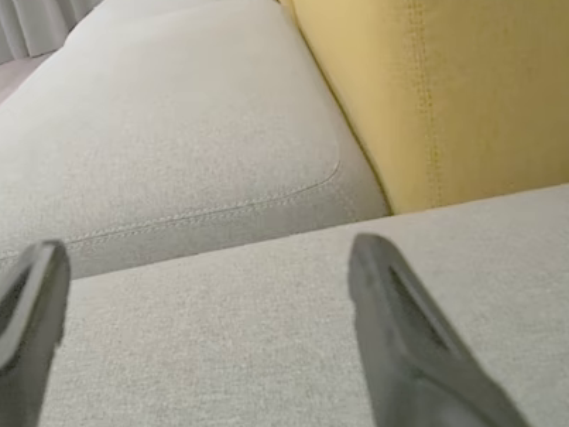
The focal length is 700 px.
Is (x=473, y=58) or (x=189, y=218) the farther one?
(x=189, y=218)

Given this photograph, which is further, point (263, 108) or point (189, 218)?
point (263, 108)

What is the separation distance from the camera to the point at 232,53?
1.048 m

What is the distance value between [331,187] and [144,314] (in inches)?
11.47

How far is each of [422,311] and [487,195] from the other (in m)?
0.512

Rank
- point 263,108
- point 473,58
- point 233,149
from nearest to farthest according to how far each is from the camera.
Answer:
1. point 473,58
2. point 233,149
3. point 263,108

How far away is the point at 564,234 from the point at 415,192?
0.221 metres

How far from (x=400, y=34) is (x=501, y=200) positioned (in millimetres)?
157

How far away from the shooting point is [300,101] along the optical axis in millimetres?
824

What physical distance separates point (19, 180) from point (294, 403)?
52.0cm

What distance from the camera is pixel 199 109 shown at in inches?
31.85

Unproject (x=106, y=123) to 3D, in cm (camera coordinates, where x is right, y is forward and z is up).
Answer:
(-21.4, 81.7, 10.8)

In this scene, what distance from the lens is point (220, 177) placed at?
65.6 centimetres

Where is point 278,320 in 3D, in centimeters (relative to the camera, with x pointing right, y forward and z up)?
(-0.4, 37.1, -5.6)

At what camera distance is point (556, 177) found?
1.877 ft

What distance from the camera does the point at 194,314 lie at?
1.280ft

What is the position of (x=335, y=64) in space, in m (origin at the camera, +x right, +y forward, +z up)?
(0.062, 0.890, 0.189)

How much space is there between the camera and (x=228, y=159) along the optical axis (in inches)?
26.70

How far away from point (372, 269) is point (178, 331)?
0.290 meters

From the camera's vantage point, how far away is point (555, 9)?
0.516 metres

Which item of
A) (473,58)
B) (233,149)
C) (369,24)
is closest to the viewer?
(473,58)

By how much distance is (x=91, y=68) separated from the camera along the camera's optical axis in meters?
1.159
